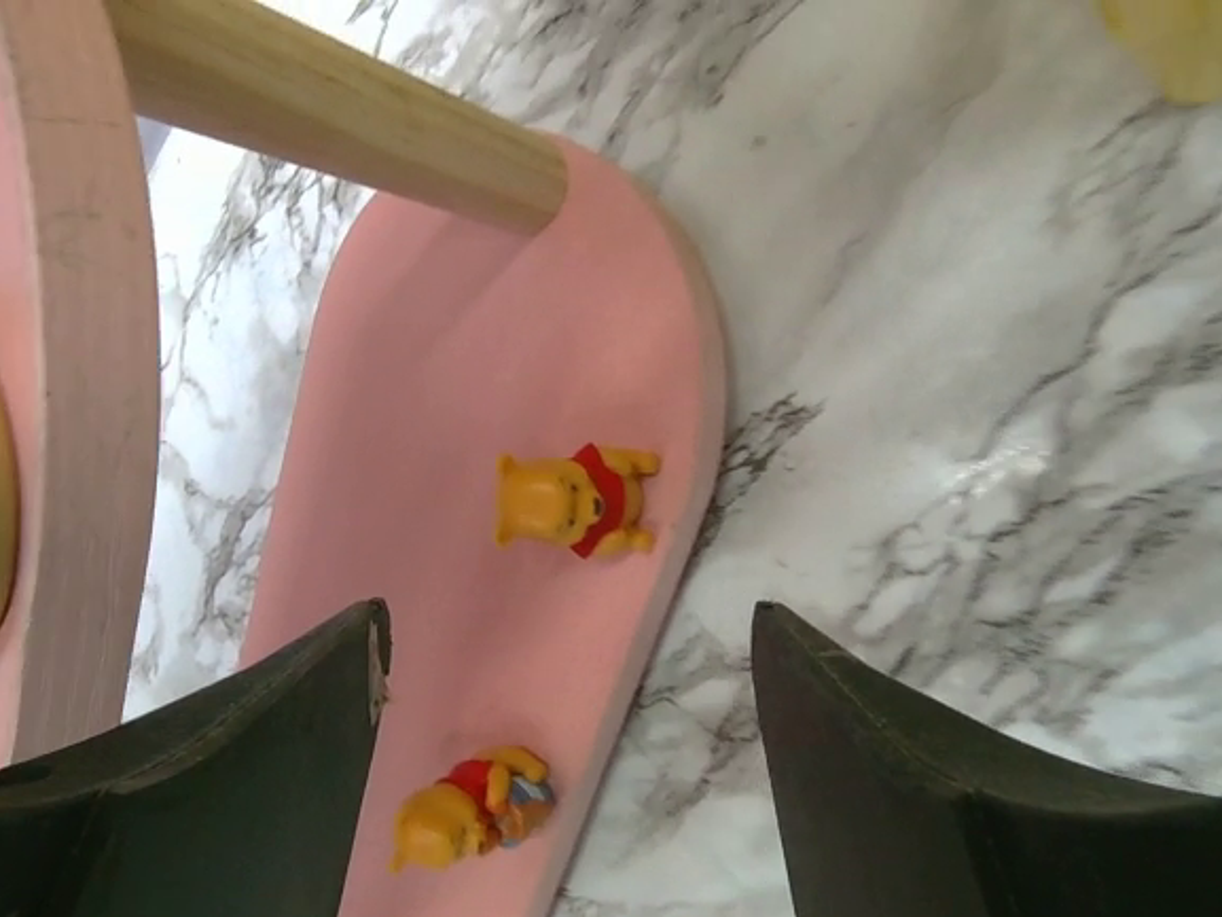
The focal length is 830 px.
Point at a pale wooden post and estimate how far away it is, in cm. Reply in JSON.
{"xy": [231, 73], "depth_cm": 16.6}
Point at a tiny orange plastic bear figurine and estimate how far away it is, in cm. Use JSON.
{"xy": [581, 502], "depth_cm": 21.5}
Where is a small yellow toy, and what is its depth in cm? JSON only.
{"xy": [1206, 47], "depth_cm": 17.5}
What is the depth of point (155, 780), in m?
0.07
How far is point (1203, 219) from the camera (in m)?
0.19
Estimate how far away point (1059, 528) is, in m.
0.21
